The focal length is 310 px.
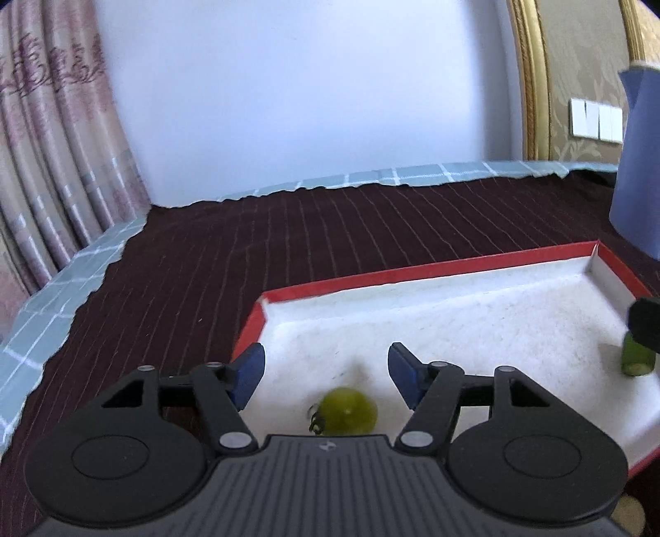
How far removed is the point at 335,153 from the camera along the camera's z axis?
797mm

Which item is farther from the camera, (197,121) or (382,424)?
(197,121)

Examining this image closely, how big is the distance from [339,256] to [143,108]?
37.56 inches

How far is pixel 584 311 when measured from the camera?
19.0 cm

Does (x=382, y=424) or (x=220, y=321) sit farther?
(x=220, y=321)

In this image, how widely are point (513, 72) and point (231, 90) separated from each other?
2.435ft

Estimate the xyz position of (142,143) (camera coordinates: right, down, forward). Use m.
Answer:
(-0.652, -0.465, 0.875)

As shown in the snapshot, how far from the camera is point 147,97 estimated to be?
2.523 feet

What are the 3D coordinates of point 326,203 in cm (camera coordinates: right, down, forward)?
(-0.2, -10.7, 45.7)

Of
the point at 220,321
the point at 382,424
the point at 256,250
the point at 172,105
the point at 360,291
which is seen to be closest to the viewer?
the point at 382,424

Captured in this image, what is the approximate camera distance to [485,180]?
1.377 feet

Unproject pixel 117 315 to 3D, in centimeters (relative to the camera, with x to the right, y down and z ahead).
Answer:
(-26.3, 5.0, 31.9)

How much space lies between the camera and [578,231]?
280mm

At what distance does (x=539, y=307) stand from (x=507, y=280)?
0.037 m

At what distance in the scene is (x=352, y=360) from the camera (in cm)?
21.4

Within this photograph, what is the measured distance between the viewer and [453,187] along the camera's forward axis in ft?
1.386

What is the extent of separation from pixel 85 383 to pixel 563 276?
1.574 ft

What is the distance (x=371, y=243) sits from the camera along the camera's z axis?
1.116 feet

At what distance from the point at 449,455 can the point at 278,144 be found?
87.5 centimetres

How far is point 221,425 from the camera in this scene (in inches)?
2.59

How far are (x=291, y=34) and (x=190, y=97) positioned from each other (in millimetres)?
364

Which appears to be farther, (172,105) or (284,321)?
(172,105)

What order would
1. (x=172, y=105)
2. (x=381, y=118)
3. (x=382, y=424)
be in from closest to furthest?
1. (x=382, y=424)
2. (x=381, y=118)
3. (x=172, y=105)
